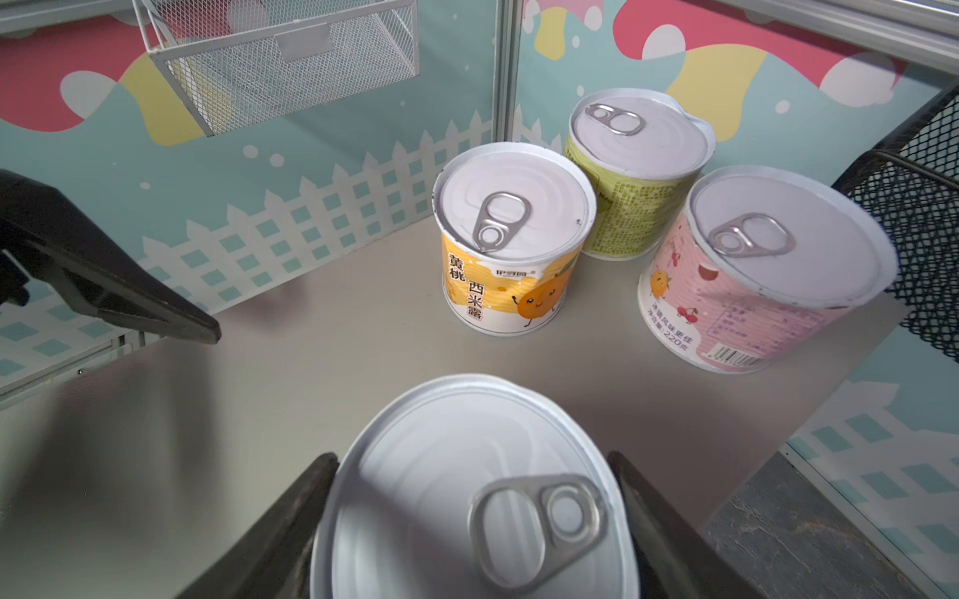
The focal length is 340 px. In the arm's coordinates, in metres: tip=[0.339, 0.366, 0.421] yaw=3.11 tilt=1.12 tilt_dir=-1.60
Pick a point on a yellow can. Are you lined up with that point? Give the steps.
Yellow can: pixel (511, 243)
Spot straight below the gripper: (467, 477)
Gap right in the picture ~ 0.018 m
Gap up in the picture ~ 0.083 m
Picture right, in the arm's axes = (cos(yaw), sin(yaw)) = (cos(3.11), sin(3.11)) = (-1.000, 0.032)
Picture up, in the arm's axes = (-sin(yaw), cos(yaw)) = (-0.032, -1.000)
Move = gap right * picture right + gap up * picture up = 0.018 * (-1.000, 0.032) + 0.083 * (-0.032, -1.000) = (-0.021, -0.082) m
Target = tip + move = (0.339, 0.366) + (-0.021, -0.082) = (0.318, 0.284) m
Distance to move = sqrt((-0.021)**2 + (-0.082)**2) = 0.085 m
Lined up (within 0.02 m)? 0.085 >= 0.02, so no
